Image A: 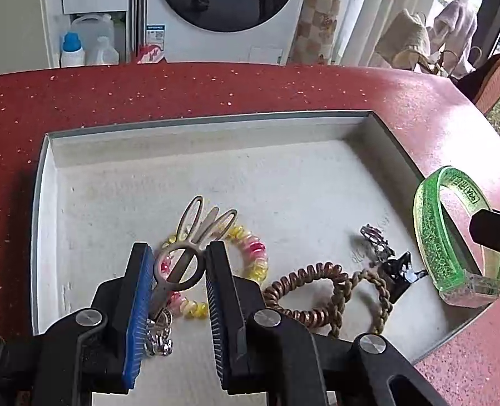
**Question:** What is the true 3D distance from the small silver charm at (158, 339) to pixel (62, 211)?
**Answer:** 112 mm

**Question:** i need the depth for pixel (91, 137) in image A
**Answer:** 222 mm

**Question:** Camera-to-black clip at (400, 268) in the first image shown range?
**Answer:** 224 mm

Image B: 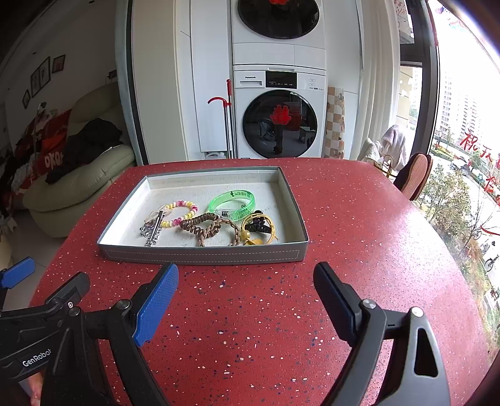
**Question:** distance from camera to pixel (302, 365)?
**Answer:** 132 mm

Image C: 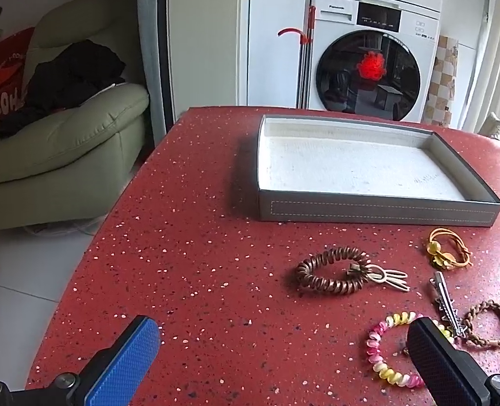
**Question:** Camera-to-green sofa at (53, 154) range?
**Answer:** 824 mm

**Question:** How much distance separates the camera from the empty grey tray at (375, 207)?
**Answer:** 271 mm

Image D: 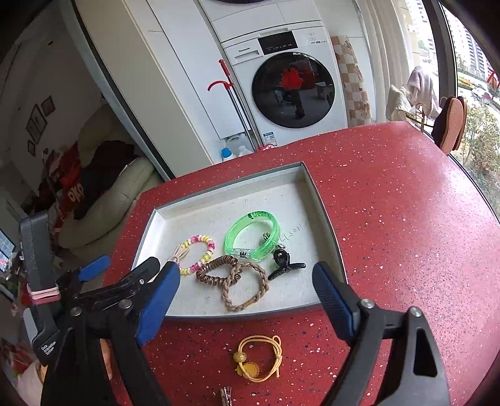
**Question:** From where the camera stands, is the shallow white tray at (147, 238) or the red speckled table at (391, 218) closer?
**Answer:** The red speckled table

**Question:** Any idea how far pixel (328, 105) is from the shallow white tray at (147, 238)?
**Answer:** 1177 mm

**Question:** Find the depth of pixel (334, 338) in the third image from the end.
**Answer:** 150 mm

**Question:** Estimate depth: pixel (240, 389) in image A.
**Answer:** 73 mm

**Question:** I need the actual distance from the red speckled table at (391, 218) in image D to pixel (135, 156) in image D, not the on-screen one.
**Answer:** 1404 mm

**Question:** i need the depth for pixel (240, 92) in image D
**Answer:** 953 mm

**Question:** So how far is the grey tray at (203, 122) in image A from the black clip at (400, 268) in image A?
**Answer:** 180 mm

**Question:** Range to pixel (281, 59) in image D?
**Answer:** 785 mm

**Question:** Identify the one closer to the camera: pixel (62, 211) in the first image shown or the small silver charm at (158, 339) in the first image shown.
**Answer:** The small silver charm at (158, 339) in the first image shown

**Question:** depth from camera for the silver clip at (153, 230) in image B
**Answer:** 271 mm

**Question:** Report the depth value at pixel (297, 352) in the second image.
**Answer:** 144 mm

